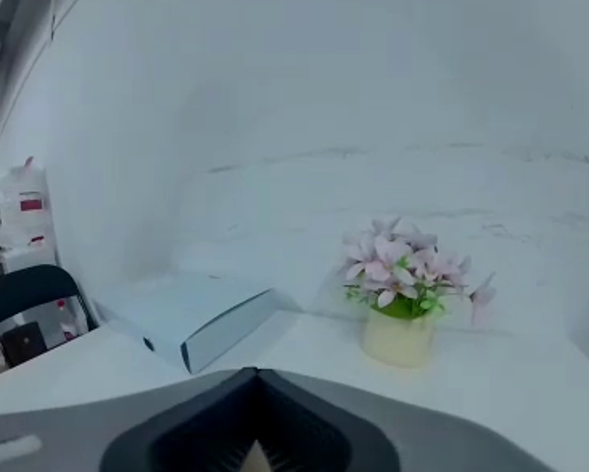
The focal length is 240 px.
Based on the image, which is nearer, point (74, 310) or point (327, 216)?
point (327, 216)

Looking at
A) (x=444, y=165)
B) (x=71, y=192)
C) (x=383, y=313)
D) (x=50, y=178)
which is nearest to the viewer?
(x=383, y=313)

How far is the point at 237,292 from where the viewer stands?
431 millimetres

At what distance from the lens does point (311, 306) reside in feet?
1.570

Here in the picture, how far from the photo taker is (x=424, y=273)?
11.06 inches

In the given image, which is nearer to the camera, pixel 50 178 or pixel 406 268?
pixel 406 268

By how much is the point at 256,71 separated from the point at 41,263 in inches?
57.81

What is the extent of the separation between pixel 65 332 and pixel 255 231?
103.2cm

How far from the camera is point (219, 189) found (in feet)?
1.706

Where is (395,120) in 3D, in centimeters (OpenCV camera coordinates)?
(16.8, -18.9, 37.5)

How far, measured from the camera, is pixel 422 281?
275 mm

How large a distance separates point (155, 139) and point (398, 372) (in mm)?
735

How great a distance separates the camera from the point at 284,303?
19.74 inches

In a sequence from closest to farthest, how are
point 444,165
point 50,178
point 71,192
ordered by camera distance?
point 444,165 < point 71,192 < point 50,178

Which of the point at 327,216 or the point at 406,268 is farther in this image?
the point at 327,216

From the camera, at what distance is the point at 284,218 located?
47.6 centimetres

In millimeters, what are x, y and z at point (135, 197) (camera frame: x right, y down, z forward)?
(-470, -123, 631)

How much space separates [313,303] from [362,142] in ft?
1.025

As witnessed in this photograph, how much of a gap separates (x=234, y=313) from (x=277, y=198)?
0.233 metres

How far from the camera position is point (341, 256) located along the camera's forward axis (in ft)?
1.459

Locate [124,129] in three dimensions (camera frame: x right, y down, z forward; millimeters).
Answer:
(-510, -340, 610)

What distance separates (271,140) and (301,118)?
0.073 metres

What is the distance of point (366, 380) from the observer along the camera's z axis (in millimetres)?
288
